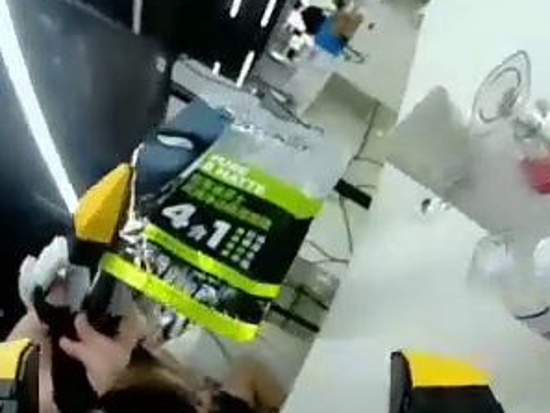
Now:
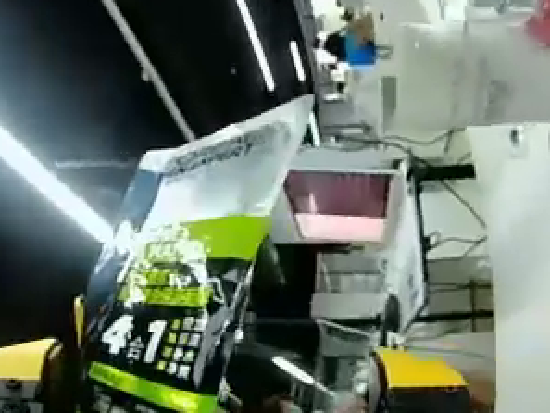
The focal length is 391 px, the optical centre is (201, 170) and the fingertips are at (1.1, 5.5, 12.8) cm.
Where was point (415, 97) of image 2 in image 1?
[406, 140]
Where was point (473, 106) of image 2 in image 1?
[440, 177]
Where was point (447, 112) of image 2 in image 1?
[417, 167]
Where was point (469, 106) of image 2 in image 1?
[437, 175]
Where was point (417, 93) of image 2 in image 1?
[407, 140]
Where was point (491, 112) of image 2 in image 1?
[450, 192]
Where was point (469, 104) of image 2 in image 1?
[438, 174]
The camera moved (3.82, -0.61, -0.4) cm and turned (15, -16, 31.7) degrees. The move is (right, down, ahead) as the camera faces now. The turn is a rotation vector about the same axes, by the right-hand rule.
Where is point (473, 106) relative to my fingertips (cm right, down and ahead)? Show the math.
In image 1: (440, 177)
Lens distortion: too large to triangulate
Estimated depth ≈ 14.0 cm
Right of the camera ≈ 11.9 cm
Down from the camera ≈ -2.8 cm
Offset = (right, down, depth) - fingertips = (11.9, -2.8, 14.0) - (1.1, 5.5, 12.8) = (10.8, -8.3, 1.2) cm
Between the fingers? no
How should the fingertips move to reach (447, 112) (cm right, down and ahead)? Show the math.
In image 1: (417, 167)
Lens distortion: too large to triangulate
Estimated depth ≈ 14.9 cm
Right of the camera ≈ 11.0 cm
Down from the camera ≈ -2.6 cm
Offset = (right, down, depth) - fingertips = (11.0, -2.6, 14.9) - (1.1, 5.5, 12.8) = (9.9, -8.1, 2.1) cm
Between the fingers? no
